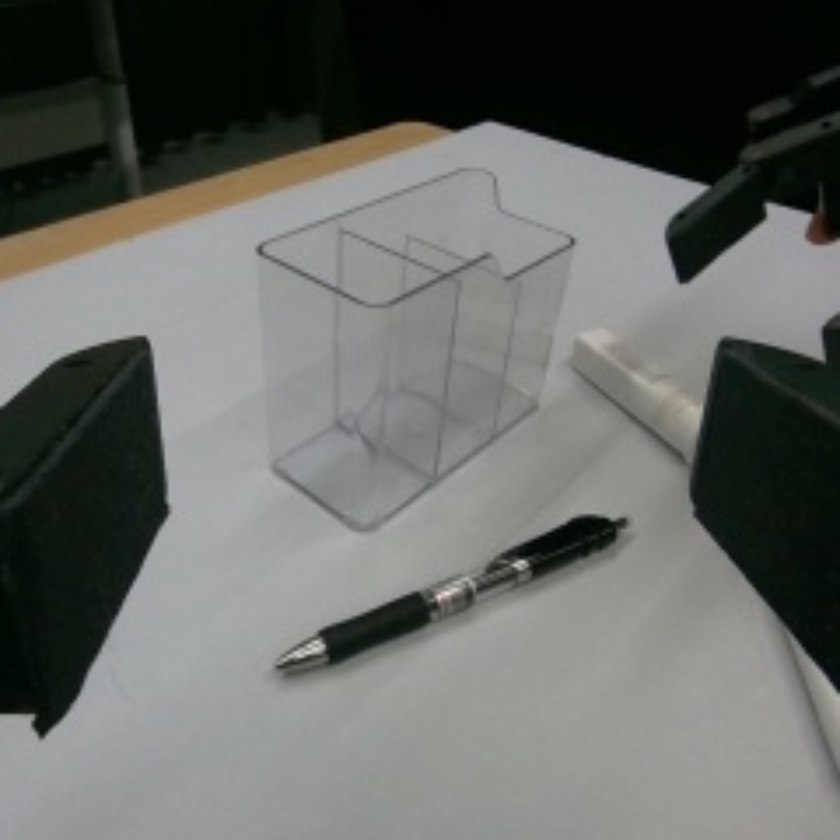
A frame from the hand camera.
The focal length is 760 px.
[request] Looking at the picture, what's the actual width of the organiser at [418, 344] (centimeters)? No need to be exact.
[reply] About 13 centimeters.
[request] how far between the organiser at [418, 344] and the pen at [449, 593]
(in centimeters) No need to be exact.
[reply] Looks like 9 centimeters.
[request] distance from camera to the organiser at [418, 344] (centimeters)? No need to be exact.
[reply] Roughly 26 centimeters from the viewpoint.
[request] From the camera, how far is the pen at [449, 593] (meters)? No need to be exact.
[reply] It's 0.26 meters away.
